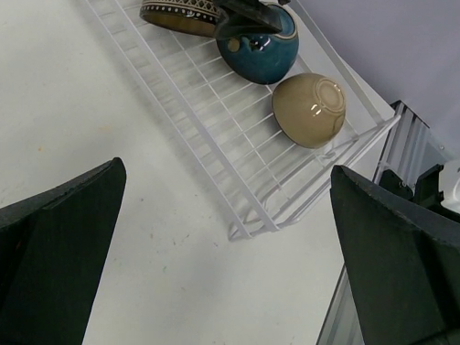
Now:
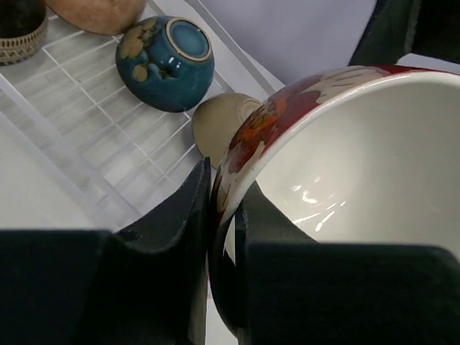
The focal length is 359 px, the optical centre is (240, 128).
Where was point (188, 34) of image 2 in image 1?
[278, 16]
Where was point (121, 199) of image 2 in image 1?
[206, 131]
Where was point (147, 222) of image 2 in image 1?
on the gripper
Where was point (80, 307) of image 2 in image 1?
on the gripper
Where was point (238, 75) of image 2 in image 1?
[322, 66]
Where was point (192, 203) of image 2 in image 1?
on the gripper
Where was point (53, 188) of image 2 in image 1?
[156, 126]
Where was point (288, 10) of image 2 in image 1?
[378, 9]
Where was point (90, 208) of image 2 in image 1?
[181, 147]
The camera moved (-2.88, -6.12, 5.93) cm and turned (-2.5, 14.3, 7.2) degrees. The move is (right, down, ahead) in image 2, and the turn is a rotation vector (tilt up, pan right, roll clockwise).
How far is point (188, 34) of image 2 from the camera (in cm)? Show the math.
In image 1: (278, 16)
Lens distortion: small
With the camera's turn undone = (278, 16) rotated by (2.5, -14.3, -7.2) degrees = (172, -1)
Shift in y = -1 - 34 = -35 px
Pixels from centre = -1 - 128 = -129 px
Depth = (focal length × move down - pixels from centre × move ahead) / shift = (359 × (-6.12) - (-129) × 5.93) / (-35) = (-2197.08 - (-764.97)) / (-35) = -1432.11 / (-35) = 40.9 cm
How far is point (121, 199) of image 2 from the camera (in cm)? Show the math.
In image 1: (206, 131)
Lens distortion: small
With the camera's turn undone = (206, 131) rotated by (2.5, -14.3, -7.2) degrees = (111, 125)
Shift in y = 125 - 199 = -74 px
Pixels from centre = 125 - 128 = -3 px
Depth = (focal length × move down - pixels from centre × move ahead) / shift = (359 × (-6.12) - (-3) × 5.93) / (-74) = (-2197.08 - (-17.79)) / (-74) = -2179.29 / (-74) = 29.4 cm
